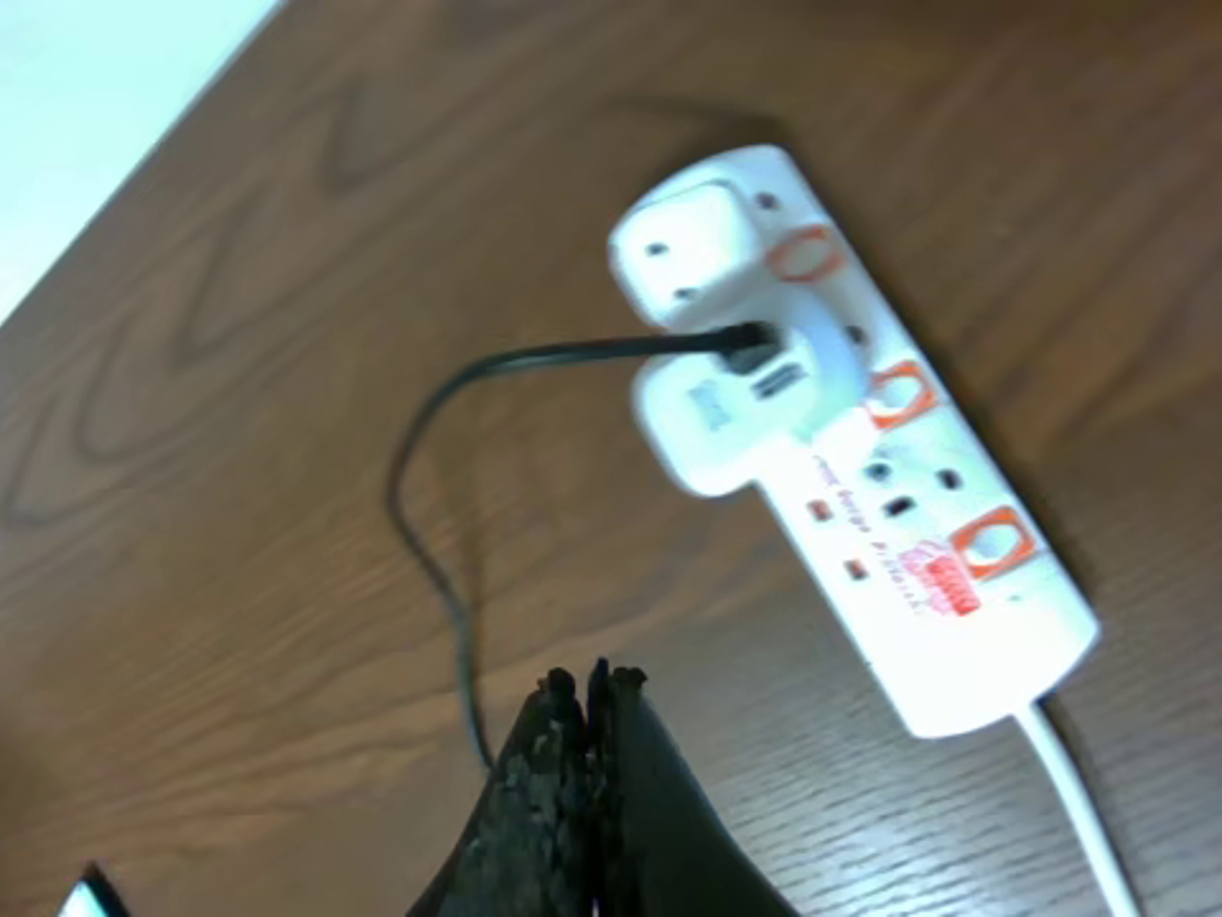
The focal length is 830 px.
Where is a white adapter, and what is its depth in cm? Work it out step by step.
Location: (831, 424)
Opposite edges: (649, 195), (1000, 717)
Size in pixels = sqrt((1000 - 649)**2 + (717 - 195)**2) = 629 px
Real size ~ 20.7 cm
Depth = focal length * real size / size in pixels = 830 * 20.7 / 629 = 27.3 cm
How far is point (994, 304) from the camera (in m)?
0.273
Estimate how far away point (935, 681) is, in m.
0.263
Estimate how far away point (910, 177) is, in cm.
28.3
